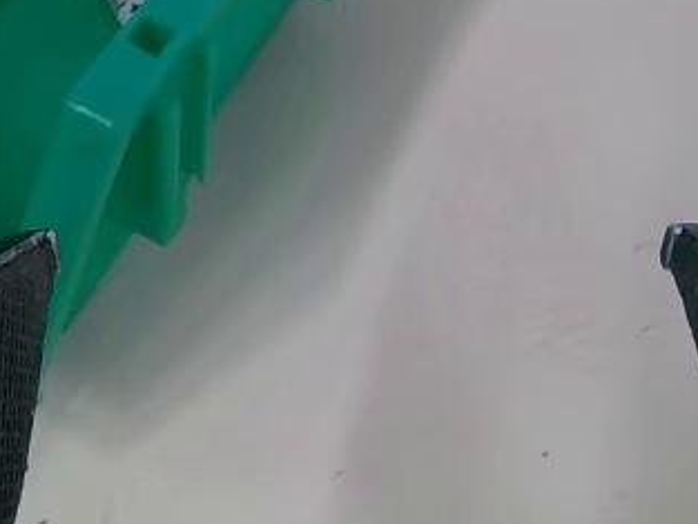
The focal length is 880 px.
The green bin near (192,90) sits 18 cm from the camera.
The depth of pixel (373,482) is 20 cm.
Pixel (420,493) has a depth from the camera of 20 cm.
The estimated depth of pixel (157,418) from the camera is 19 cm.
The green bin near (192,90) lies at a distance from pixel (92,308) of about 6 cm.
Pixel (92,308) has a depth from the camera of 20 cm.
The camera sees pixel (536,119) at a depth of 26 cm.
